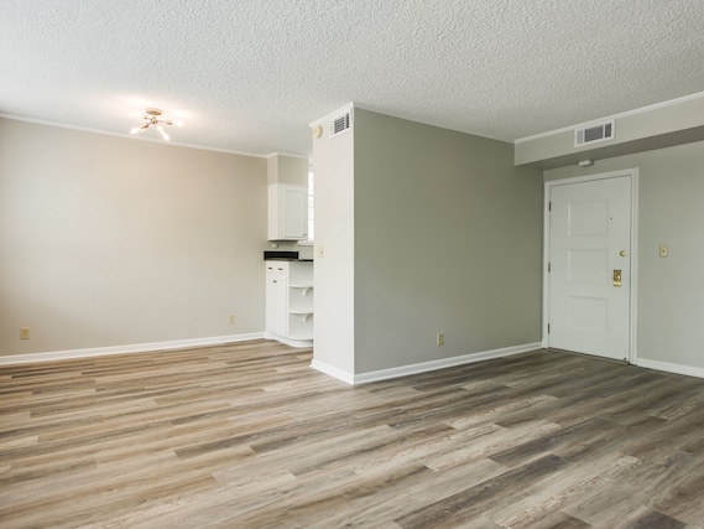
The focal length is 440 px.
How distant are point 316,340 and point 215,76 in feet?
8.26

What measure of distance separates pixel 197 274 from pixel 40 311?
164cm

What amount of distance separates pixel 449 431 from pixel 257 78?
9.38ft

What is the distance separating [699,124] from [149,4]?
4103 millimetres

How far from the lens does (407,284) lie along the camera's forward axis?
4.29 m

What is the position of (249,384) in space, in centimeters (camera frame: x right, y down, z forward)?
(-90, 105, 388)

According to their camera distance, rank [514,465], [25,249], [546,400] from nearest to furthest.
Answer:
[514,465], [546,400], [25,249]

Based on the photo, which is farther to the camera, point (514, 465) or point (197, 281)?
point (197, 281)

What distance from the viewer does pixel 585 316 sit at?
512 centimetres

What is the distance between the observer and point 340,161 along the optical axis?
4.08m

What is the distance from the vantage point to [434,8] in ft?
7.87

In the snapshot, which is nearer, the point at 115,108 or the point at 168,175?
the point at 115,108

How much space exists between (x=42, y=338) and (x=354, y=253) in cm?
340

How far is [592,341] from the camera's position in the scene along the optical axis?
16.6ft

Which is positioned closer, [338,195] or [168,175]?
[338,195]

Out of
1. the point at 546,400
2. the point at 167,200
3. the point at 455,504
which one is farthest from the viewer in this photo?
the point at 167,200

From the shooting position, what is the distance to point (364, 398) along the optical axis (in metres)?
3.54

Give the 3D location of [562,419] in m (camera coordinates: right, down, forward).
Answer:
(1.47, 1.08, 3.12)

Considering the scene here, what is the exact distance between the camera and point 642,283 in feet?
15.1

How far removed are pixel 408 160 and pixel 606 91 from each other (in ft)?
5.55

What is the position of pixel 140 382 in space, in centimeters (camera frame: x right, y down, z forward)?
(-187, 104, 391)

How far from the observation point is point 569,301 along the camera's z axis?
5.29 metres

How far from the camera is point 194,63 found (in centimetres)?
308
